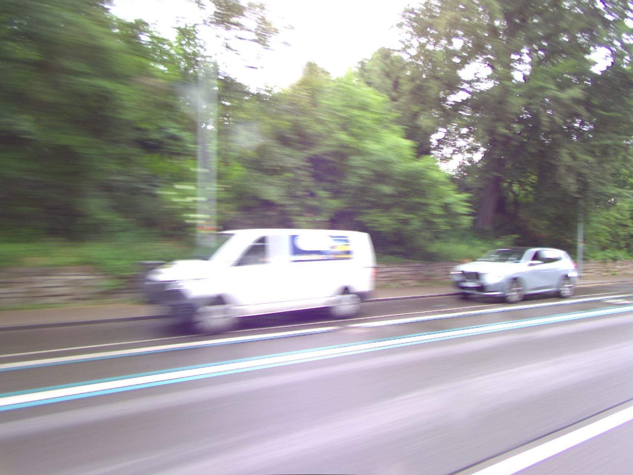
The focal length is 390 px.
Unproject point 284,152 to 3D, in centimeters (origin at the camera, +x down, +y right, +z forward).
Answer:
(-272, -107, 1297)

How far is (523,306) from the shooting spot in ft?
33.6

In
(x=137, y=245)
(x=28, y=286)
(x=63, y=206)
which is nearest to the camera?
(x=28, y=286)

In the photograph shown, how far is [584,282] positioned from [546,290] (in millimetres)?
4749

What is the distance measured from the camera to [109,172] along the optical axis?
15.7 metres

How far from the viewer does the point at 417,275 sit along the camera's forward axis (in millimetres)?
15619

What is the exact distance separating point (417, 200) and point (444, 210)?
2619 millimetres

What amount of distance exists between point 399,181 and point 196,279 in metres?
9.30

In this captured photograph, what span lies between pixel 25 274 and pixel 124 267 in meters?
2.08

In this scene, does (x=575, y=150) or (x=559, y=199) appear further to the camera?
(x=559, y=199)

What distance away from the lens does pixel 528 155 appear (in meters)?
23.3

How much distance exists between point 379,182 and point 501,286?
514 cm

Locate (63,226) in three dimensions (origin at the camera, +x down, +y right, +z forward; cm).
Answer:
(-30, -718, 1105)

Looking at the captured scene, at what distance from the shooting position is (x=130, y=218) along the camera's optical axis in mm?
13058

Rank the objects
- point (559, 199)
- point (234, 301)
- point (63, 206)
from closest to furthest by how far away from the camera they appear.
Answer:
1. point (234, 301)
2. point (63, 206)
3. point (559, 199)

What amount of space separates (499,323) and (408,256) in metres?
7.90

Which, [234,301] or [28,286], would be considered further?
[28,286]

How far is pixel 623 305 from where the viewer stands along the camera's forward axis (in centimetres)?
1041

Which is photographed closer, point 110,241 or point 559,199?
point 110,241

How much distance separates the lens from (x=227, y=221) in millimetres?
14930

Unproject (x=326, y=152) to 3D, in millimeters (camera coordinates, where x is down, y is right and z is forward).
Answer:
(-3056, 402, 14633)

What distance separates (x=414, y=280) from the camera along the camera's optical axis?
15.4 meters

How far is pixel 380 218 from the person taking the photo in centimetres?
1390
